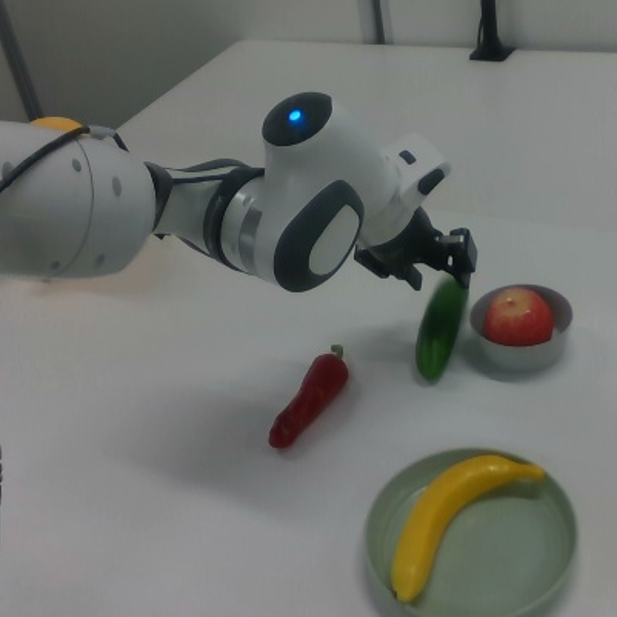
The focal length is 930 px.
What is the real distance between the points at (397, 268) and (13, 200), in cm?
53.3
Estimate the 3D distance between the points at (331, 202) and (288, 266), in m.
0.070
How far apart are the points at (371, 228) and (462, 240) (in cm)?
12.7
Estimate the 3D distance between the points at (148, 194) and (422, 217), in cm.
37.3
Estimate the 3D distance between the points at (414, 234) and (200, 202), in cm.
23.0
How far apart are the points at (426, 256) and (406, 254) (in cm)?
4.6
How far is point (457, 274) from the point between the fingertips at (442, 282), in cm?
5.7
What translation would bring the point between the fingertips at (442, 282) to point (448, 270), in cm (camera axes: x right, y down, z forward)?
0.2, -1.6, -6.1
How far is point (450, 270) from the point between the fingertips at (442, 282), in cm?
6.4
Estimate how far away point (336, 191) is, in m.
0.848
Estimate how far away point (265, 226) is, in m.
0.839
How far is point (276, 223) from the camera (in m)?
0.834
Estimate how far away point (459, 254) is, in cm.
101.8
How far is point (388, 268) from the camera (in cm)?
109.8
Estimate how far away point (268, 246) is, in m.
0.836
